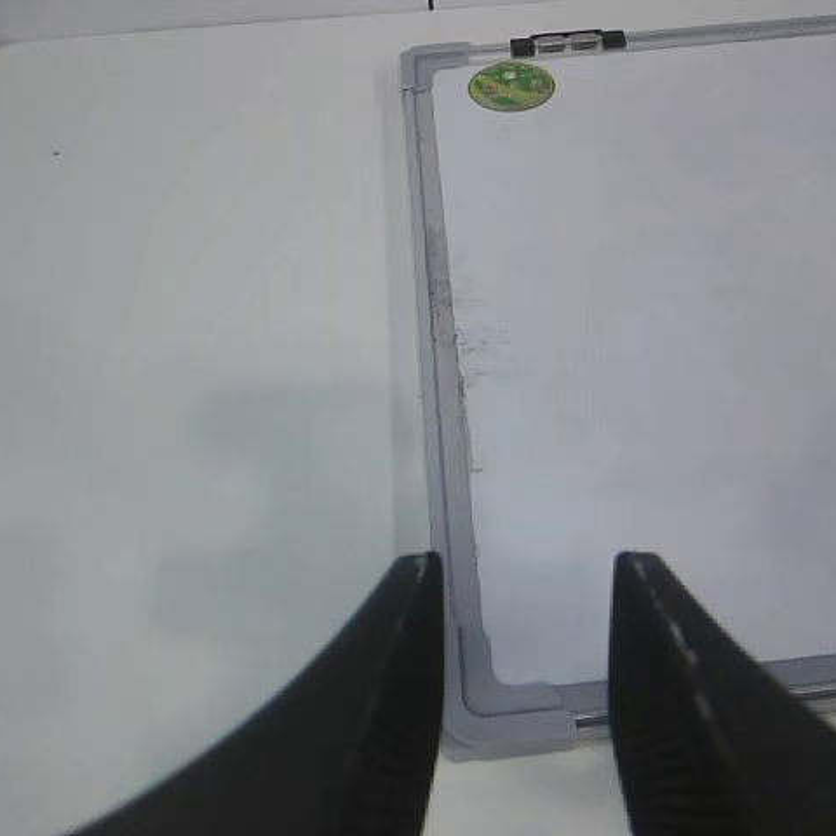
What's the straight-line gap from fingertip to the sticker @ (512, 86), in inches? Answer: 17.6 in
